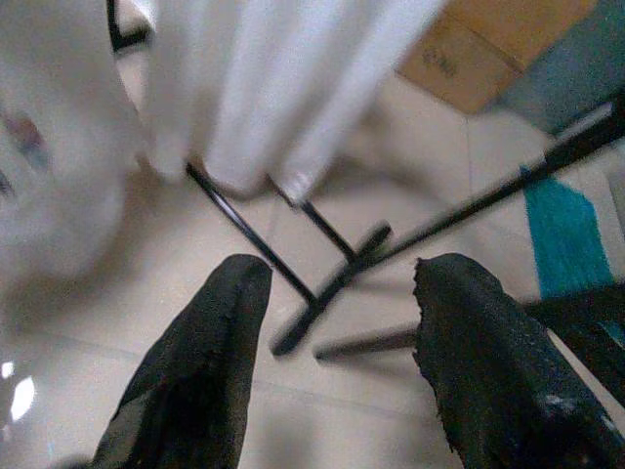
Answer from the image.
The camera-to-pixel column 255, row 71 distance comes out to 487 millimetres.
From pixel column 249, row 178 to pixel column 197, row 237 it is 149 millimetres.
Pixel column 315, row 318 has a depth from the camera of 746 millimetres.
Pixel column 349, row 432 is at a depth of 698 millimetres.
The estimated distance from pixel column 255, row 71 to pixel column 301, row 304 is 430 millimetres.
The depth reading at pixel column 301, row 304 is 749 millimetres.
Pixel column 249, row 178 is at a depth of 684 millimetres.
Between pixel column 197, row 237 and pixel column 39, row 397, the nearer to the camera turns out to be pixel column 39, row 397.
